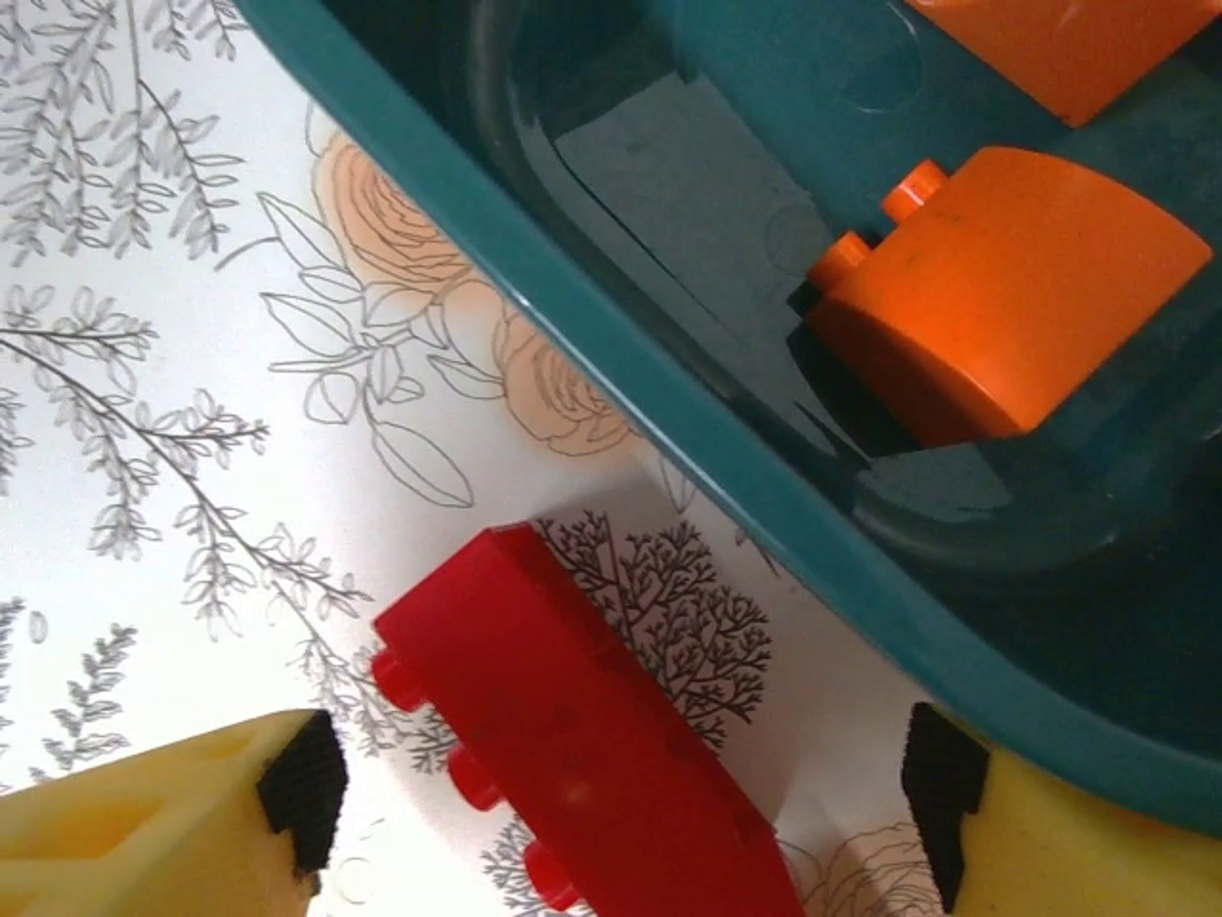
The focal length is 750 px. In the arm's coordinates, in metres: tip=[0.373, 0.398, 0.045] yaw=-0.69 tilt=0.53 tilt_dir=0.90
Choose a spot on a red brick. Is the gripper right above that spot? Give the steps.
Red brick: pixel (573, 746)
Spot straight below the gripper: (626, 742)
Offset right in the image ≈ -0.006 m
Offset up in the image ≈ 0.000 m
Image right, in the arm's axes = (cos(yaw), sin(yaw)) = (cos(-0.69), sin(-0.69)) = (0.771, -0.637)
Image up, in the arm's axes = (-sin(yaw), cos(yaw)) = (0.637, 0.771)
Move = offset right × image right + offset up × image up = -0.006 × (0.771, -0.637) + 0.000 × (0.637, 0.771) = (-0.005, 0.004) m
Goal = tip + move = (0.373, 0.398) + (-0.005, 0.004) = (0.368, 0.402) m
Distance to move = √((-0.005)² + 0.004²) = 0.006 m
Lined up (within 0.02 m)? 0.006 < 0.02, so yes
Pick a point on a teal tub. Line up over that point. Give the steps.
Teal tub: pixel (802, 96)
Spot straight below the gripper: (626, 742)
Offset right in the image ≈ 0.031 m
Offset up in the image ≈ 0.097 m
Image right, in the arm's axes = (cos(yaw), sin(yaw)) = (cos(-0.69), sin(-0.69)) = (0.771, -0.637)
Image up, in the arm's axes = (-sin(yaw), cos(yaw)) = (0.637, 0.771)
Move = offset right × image right + offset up × image up = 0.031 × (0.771, -0.637) + 0.097 × (0.637, 0.771) = (0.086, 0.055) m
Goal = tip + move = (0.373, 0.398) + (0.086, 0.055) = (0.459, 0.453) m
Distance to move = √(0.086² + 0.055²) = 0.102 m
Lined up before moving (within 0.02 m)? 0.102 ≥ 0.02, so no
